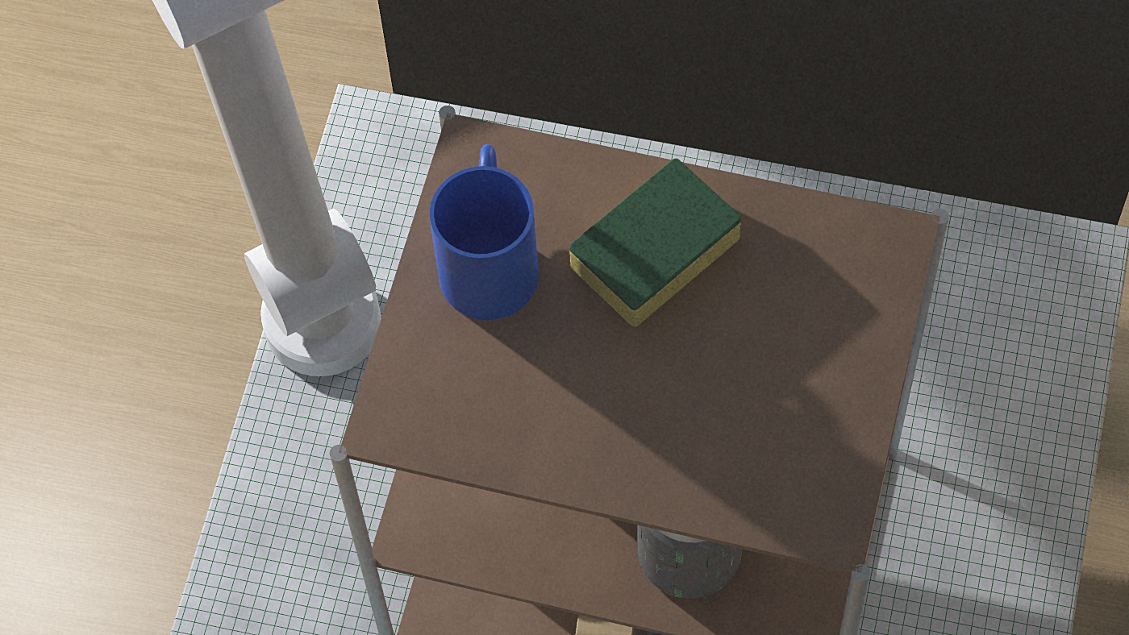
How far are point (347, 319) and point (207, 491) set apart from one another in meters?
0.74

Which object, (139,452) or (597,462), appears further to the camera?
(139,452)

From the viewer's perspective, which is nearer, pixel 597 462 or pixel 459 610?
pixel 597 462

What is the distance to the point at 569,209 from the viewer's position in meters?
1.94

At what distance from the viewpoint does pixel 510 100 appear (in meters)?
2.78

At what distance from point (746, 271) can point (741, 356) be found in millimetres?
69

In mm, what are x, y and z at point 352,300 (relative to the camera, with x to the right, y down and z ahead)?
(-185, -14, 2303)

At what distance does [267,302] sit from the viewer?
2311 millimetres

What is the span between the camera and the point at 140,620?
9.742 feet

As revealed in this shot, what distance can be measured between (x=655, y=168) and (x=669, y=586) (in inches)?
12.68

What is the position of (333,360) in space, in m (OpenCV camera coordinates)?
(-0.206, 0.038, 2.348)

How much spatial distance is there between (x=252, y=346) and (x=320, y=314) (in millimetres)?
845

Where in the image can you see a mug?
(485, 226)

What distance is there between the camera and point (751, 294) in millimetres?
1907

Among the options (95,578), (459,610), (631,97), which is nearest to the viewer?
(459,610)

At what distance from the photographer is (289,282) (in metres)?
2.26

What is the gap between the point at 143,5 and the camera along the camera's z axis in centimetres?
333.1

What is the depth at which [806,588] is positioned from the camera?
2.04 meters
